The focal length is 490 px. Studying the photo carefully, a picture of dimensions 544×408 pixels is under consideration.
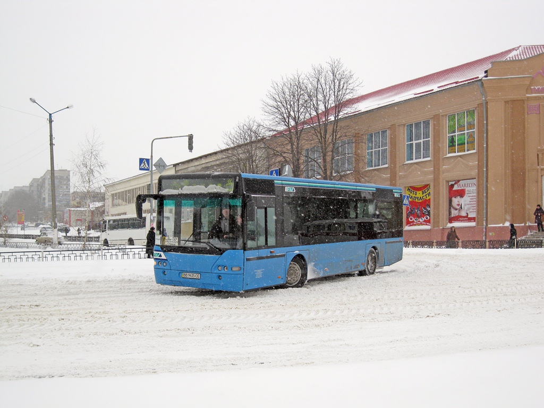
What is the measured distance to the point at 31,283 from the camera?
14.3 metres

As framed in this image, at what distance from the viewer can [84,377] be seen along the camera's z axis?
520 centimetres

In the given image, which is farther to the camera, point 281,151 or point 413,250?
point 281,151

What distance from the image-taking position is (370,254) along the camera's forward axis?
16.3 m

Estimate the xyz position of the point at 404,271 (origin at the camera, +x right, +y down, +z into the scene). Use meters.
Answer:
(4.72, 2.39, 17.38)

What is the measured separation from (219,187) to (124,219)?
4185 cm

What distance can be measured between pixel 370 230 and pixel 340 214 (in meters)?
2.06

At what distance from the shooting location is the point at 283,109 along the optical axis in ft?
126

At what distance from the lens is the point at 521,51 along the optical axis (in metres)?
33.0

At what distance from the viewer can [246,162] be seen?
42.4m

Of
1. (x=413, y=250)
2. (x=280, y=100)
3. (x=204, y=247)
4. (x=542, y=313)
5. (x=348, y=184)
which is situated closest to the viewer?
(x=542, y=313)

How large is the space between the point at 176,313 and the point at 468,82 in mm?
28850

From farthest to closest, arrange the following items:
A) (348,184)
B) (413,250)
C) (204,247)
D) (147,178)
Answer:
(147,178) > (413,250) > (348,184) > (204,247)

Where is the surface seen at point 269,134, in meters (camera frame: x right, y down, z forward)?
(-0.20, -5.70, 40.12)

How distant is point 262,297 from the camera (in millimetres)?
11578

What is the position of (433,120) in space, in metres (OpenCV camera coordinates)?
(11.58, -6.01, 35.06)

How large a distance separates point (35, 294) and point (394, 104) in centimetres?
3177

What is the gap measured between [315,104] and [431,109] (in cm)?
871

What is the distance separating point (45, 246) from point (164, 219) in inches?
977

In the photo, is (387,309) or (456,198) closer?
(387,309)

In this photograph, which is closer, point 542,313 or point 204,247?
point 542,313

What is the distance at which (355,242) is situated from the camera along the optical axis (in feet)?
49.9

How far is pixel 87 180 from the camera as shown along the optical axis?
28547mm
